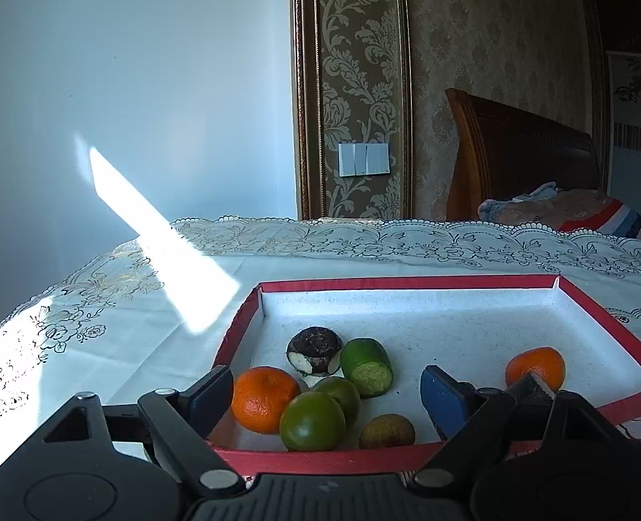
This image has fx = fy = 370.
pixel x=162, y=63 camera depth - 71 centimetres
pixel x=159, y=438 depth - 7 centimetres
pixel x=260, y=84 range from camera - 84 centimetres
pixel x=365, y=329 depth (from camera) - 31 centimetres
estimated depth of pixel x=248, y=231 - 63 centimetres
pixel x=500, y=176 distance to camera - 124 centimetres
